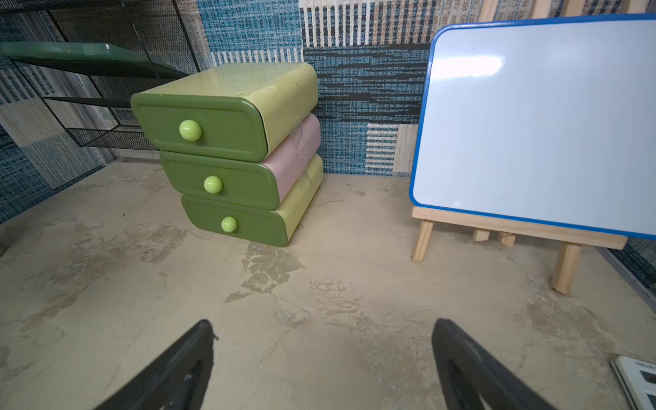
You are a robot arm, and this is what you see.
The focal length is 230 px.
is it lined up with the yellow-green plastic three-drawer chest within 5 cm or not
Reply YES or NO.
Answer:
NO
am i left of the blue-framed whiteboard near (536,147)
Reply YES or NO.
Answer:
YES
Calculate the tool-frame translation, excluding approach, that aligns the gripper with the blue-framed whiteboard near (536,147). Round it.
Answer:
You'd move 25 cm right and 2 cm up.
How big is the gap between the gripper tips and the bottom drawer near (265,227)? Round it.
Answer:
It's 29 cm.
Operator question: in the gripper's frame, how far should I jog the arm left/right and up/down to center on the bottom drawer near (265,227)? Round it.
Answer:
Go 10 cm left and 11 cm down.
